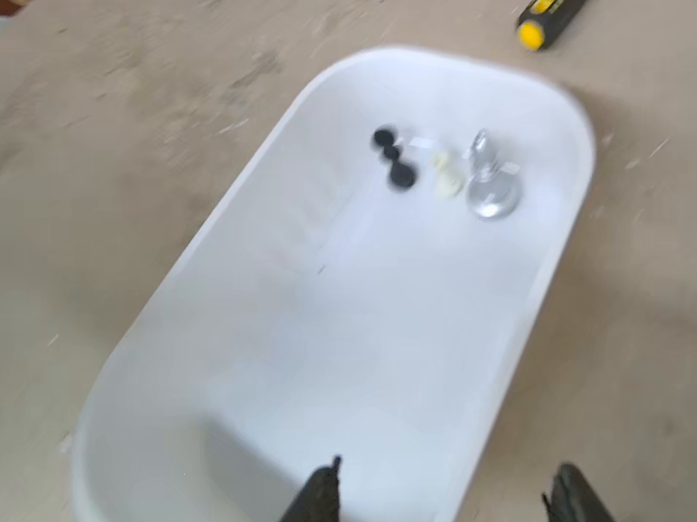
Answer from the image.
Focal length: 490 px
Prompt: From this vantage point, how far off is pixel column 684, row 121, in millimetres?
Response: 250 millimetres

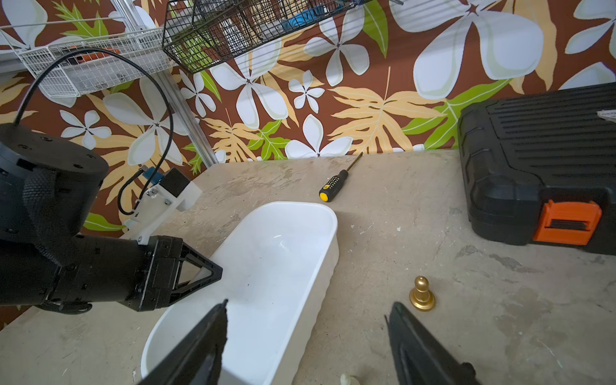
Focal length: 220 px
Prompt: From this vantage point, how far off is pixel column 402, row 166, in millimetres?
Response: 450 millimetres

